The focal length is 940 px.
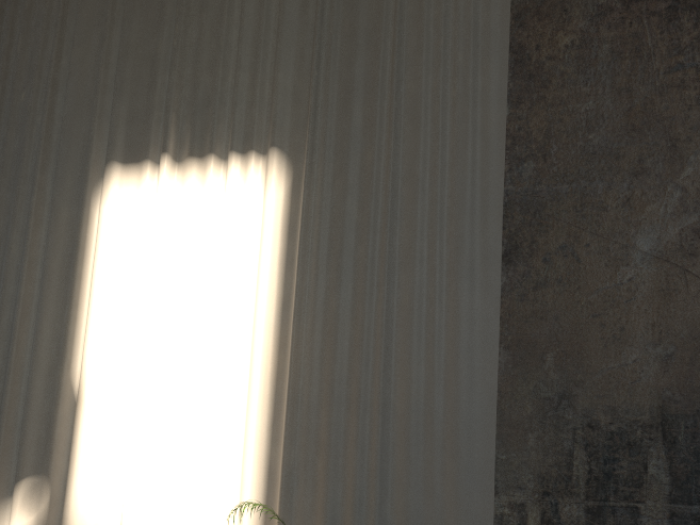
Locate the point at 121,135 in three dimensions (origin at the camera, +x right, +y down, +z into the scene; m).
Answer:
(-2.08, -1.15, 8.59)

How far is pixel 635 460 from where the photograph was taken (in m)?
6.55

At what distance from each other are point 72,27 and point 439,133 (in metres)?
3.98

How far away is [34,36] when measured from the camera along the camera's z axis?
30.6 feet

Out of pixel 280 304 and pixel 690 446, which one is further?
pixel 280 304

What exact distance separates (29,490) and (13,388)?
949mm

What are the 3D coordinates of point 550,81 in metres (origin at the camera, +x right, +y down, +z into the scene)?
(1.55, -1.39, 7.64)

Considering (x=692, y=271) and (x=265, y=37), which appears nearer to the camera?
(x=692, y=271)

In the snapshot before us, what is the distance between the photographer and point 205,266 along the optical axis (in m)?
7.91

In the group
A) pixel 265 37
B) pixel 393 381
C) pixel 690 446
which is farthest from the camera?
pixel 265 37

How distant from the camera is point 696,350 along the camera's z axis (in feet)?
21.9

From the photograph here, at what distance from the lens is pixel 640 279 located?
22.8ft

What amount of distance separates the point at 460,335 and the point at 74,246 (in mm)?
3648

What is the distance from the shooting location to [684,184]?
7.06 meters

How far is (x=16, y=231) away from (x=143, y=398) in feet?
7.31

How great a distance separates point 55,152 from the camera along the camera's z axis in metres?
8.88

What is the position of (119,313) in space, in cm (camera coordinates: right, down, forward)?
(-200, 44, 805)

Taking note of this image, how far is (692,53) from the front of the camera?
7359mm

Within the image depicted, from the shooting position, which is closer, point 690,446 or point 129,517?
point 690,446

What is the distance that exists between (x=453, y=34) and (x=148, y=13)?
2942 millimetres

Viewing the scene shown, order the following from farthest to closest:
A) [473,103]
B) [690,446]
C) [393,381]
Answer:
1. [473,103]
2. [393,381]
3. [690,446]

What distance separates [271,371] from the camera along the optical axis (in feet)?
24.5

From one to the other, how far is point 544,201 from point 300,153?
6.72 ft
